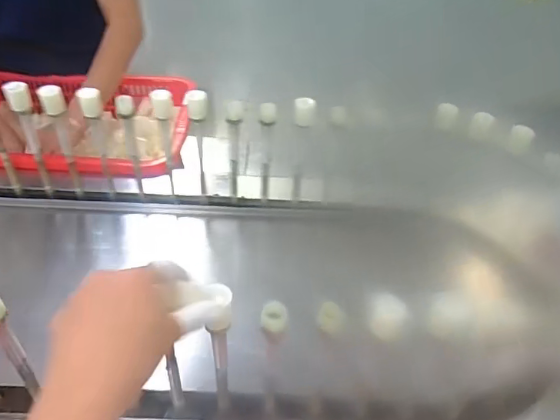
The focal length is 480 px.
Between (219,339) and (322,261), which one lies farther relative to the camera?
(322,261)

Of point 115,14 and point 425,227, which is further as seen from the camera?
point 115,14

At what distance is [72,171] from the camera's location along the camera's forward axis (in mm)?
756

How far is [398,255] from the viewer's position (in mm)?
784

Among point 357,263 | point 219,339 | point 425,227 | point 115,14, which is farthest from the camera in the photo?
point 115,14

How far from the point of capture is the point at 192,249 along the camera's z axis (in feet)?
2.796

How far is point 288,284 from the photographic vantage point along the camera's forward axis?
86.6 centimetres

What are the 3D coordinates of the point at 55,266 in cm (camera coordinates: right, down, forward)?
(-37.9, 9.6, 81.6)

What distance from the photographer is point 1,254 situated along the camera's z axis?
84.4 centimetres

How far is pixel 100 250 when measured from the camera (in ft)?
2.492

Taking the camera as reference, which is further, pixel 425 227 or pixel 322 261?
pixel 322 261

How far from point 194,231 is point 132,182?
0.141 metres

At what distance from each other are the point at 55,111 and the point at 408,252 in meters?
0.569

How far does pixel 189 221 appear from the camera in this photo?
0.840 m

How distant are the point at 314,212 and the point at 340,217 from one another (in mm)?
46

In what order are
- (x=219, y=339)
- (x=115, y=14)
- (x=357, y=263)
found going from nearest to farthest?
(x=219, y=339) → (x=357, y=263) → (x=115, y=14)

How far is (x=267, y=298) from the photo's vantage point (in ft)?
2.855

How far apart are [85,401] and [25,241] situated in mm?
640

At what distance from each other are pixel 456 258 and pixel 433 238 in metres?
0.045

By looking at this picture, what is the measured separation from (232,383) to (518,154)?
607 millimetres

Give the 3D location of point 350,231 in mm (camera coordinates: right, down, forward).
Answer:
(118, 36, 807)

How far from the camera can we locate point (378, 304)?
0.823m

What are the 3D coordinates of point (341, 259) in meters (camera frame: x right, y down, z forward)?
(0.106, 0.086, 0.834)
